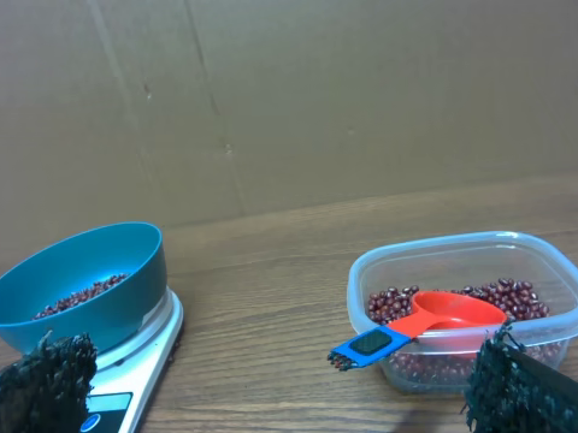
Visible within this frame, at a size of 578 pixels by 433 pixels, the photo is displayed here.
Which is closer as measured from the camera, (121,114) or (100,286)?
(100,286)

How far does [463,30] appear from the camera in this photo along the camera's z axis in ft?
1.663

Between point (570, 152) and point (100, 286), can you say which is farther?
point (570, 152)

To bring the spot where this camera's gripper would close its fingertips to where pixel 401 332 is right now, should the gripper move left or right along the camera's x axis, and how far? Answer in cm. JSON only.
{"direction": "right", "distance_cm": 7.1}

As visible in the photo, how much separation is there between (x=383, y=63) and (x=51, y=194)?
0.600 m

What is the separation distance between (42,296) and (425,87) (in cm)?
54.0

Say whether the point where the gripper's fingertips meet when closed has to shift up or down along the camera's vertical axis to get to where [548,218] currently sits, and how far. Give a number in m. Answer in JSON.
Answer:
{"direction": "up", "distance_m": 0.032}

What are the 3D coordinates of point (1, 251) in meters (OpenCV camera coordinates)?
(-0.557, 0.069, 0.748)

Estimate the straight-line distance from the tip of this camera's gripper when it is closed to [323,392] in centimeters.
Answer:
24.1

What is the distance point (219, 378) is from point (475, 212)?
37.9cm

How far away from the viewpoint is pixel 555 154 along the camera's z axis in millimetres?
562

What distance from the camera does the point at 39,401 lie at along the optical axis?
0.074 metres

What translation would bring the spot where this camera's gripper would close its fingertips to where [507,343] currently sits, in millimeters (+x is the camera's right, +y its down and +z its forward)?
(132, 42, 138)

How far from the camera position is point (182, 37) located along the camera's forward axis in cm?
55.0

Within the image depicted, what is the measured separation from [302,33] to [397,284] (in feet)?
1.211

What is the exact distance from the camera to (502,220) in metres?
0.482

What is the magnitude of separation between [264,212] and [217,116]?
172 millimetres

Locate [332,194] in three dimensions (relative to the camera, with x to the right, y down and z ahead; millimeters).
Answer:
(70, -36, 628)

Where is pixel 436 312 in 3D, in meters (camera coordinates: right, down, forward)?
(0.106, 0.069, 0.282)

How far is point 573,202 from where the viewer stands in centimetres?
48.5

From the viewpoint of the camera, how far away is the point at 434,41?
51.7 cm

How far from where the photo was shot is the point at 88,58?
1.897 ft

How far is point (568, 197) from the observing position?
0.499m

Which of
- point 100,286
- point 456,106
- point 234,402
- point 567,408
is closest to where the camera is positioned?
point 567,408

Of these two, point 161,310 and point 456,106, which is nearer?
point 161,310

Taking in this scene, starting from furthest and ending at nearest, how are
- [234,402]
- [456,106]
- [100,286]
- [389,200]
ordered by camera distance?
[389,200] > [456,106] > [100,286] > [234,402]

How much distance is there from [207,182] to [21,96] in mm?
326
